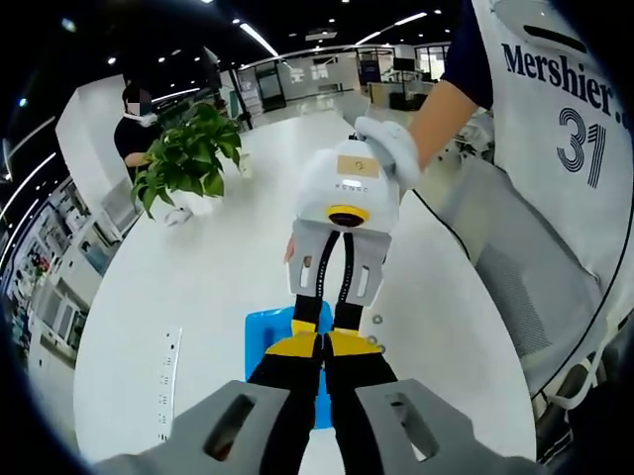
which is nearer, the spot at pixel (488, 216) or the spot at pixel (304, 315)
Reply in plain English.
Answer: The spot at pixel (304, 315), by the look of it.
How far does the spot at pixel (306, 147) lie from the point of view of this shot? Reply in plain English.
Answer: 87.1 centimeters or so.
20 centimeters — is the spot at pixel (330, 315) closer than that to the camera? Write 1 for yes and 0 for no.
Answer: 0
What's the camera's distance to the spot at pixel (305, 80)? Reply in plain English.
Answer: Roughly 500.6 centimeters from the viewpoint.
Next, the distance between the spot at pixel (304, 315) and the spot at pixel (488, 216). Reply in plain English.
Answer: approx 39.0 centimeters
Looking at this photo, what's the depth of the spot at pixel (366, 67)? Reply in plain English.
Answer: Its depth is about 461.0 centimeters.
At what distance from the camera does the spot at pixel (274, 92) appear? Reply in plain English.
Answer: Roughly 521.3 centimeters.
